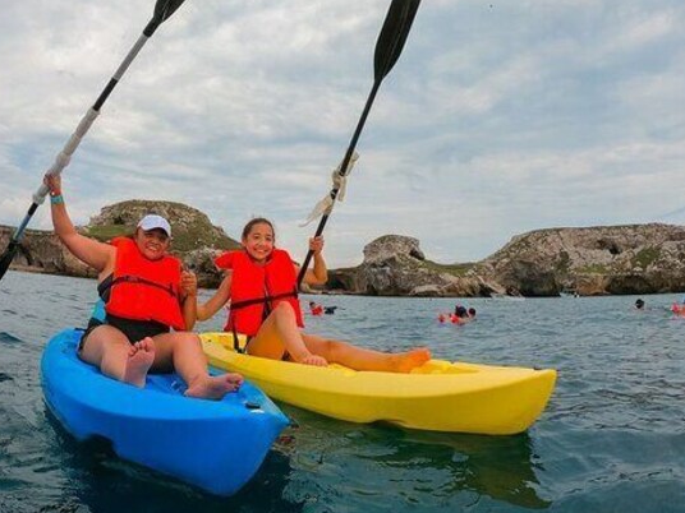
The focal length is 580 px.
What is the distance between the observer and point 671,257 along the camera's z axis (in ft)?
223

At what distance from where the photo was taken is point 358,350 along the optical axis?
610 cm

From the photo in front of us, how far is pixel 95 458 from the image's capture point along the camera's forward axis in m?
3.96

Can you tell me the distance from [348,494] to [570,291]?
69.4m

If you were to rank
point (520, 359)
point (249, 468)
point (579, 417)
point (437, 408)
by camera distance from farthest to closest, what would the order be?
point (520, 359) > point (579, 417) > point (437, 408) > point (249, 468)

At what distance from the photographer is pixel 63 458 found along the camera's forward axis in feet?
12.8

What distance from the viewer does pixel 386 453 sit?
4635 millimetres

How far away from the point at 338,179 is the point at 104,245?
343 cm

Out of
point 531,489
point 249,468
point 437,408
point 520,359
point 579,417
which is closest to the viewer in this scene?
point 249,468

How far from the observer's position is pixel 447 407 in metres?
4.99

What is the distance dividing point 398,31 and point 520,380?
5374 millimetres

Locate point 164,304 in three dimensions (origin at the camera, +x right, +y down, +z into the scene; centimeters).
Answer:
(-157, 42, 497)

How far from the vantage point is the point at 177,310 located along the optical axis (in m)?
5.15

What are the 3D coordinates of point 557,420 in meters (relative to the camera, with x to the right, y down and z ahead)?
(2.01, 1.55, 5.95)

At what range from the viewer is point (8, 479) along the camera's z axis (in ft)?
11.1

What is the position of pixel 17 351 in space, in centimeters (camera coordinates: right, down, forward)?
(-464, 137, 785)

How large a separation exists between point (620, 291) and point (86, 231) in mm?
57176

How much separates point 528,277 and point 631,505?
6665 centimetres

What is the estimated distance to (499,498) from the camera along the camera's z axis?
3.84 m

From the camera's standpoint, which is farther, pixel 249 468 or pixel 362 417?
pixel 362 417

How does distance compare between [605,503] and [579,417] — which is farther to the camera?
[579,417]

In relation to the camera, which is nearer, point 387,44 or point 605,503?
point 605,503

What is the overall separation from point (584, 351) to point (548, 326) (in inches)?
308
